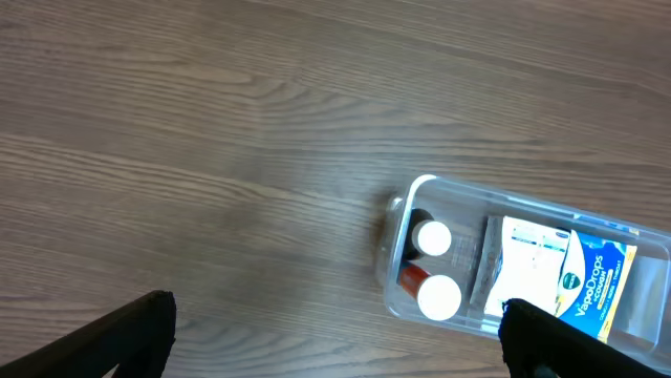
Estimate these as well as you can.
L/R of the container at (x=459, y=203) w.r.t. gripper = right
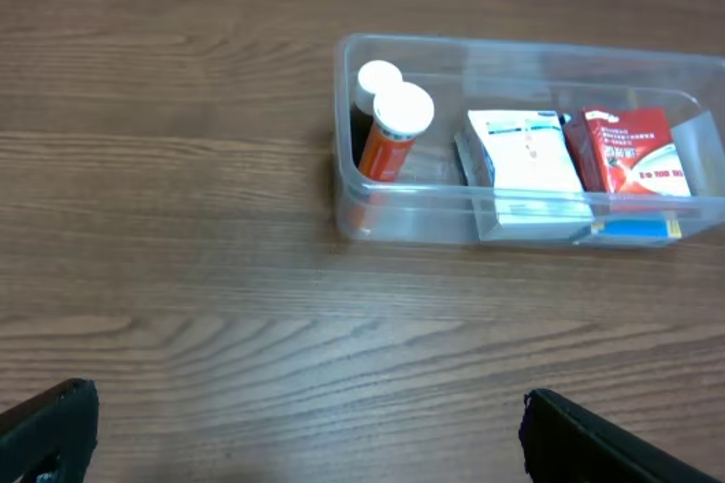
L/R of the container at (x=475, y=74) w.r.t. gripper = right
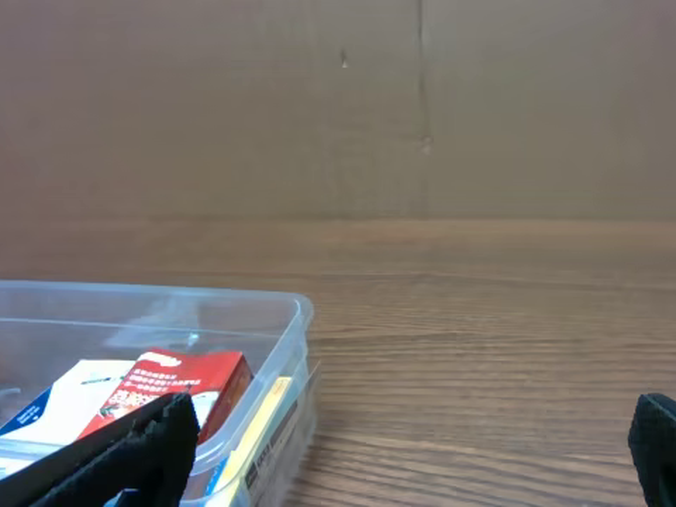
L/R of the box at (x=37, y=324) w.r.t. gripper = left
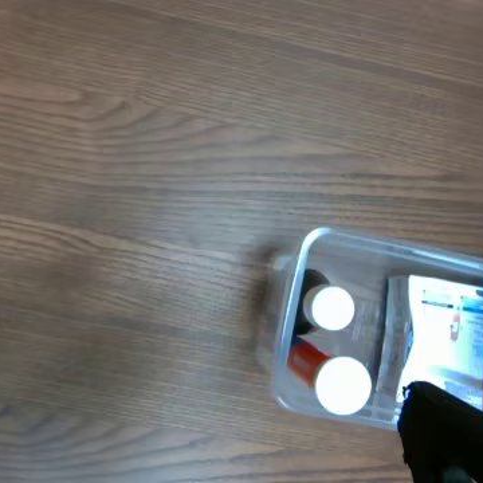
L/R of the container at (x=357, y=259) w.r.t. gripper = right
